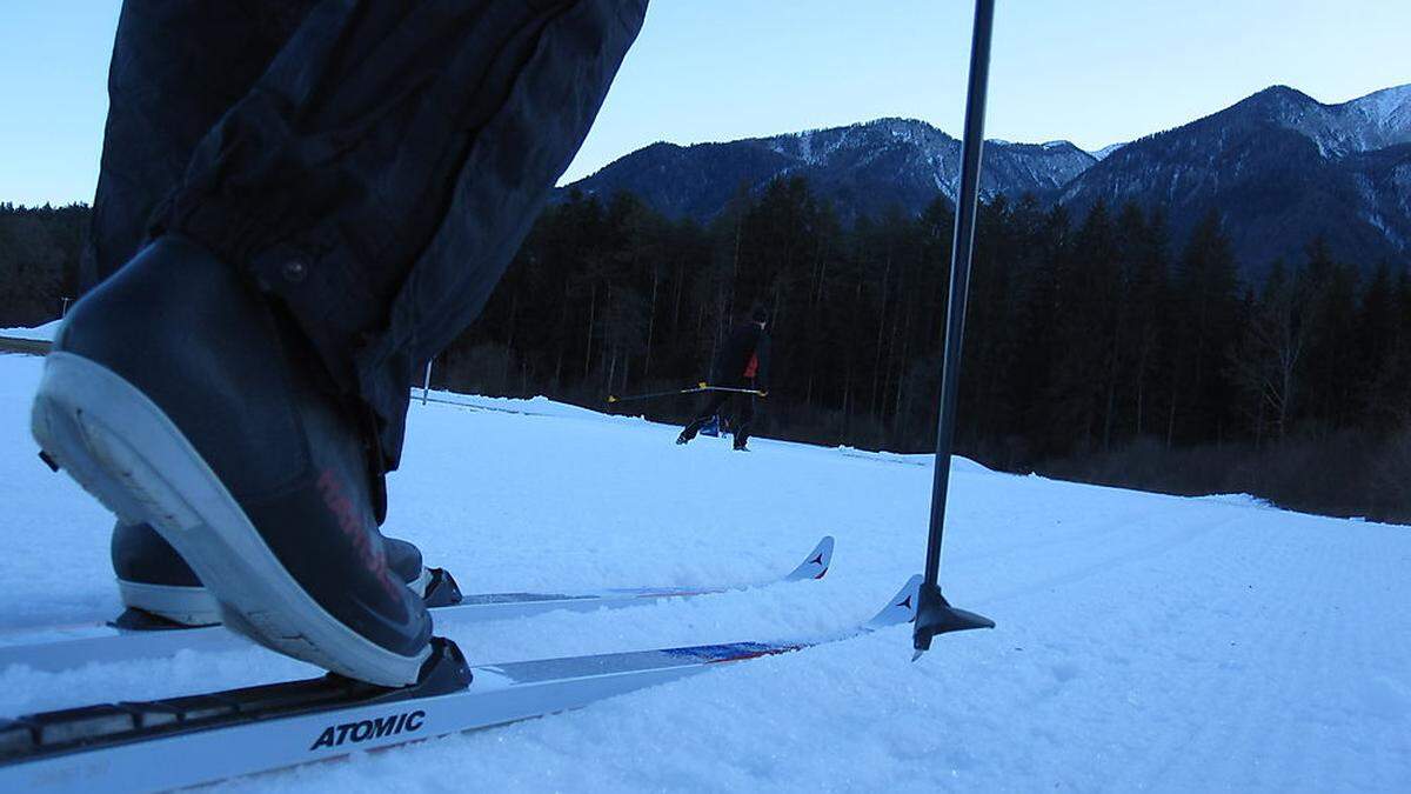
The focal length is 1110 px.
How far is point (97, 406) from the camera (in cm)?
60.6
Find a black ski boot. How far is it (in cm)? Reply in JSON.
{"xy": [231, 459], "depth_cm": 62.8}
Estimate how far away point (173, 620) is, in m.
0.743
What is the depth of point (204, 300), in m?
0.628
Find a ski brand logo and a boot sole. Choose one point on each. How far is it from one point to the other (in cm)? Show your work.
Ski brand logo: pixel (369, 729), depth ≈ 66.6 cm
Boot sole: pixel (192, 515), depth ≈ 62.1 cm
Gap in the image plane ≈ 15.8 cm
Depth gap = 66.6 − 62.1 = 4.5 cm
Straight-line distance = √(gap in the image plane² + depth gap²) = √(15.8² + 4.5²) = 16.4 cm
